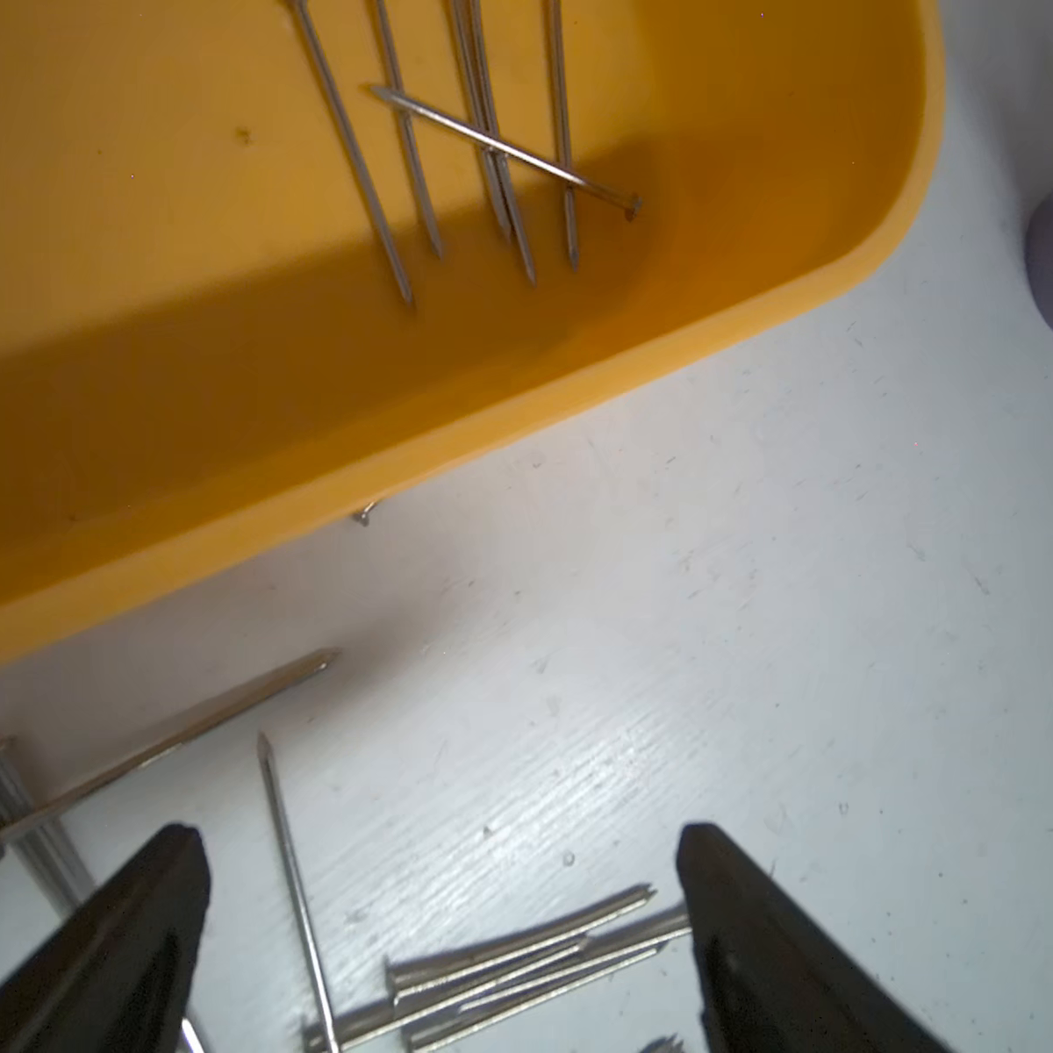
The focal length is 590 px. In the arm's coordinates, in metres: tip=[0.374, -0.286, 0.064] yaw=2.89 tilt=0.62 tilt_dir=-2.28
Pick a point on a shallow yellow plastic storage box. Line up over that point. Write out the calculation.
Shallow yellow plastic storage box: at (25, 348)
Spot straight below the gripper: (384, 757)
Gap right in the image ≈ -0.077 m
Gap up in the image ≈ 0.086 m
Image right, in the arm's axes = (cos(yaw), sin(yaw)) = (cos(2.89), sin(2.89)) = (-0.969, 0.249)
Image up, in the arm's axes = (-sin(yaw), cos(yaw)) = (-0.249, -0.969)
Move = gap right · image right + gap up · image up = -0.077 · (-0.969, 0.249) + 0.086 · (-0.249, -0.969) = (0.053, -0.103) m
Goal = tip + move = (0.374, -0.286) + (0.053, -0.103) = (0.427, -0.389) m
Distance to move = √(0.053² + (-0.103)²) = 0.116 m
Lined up already (within 0.02 m)? 0.116 ≥ 0.02, so no
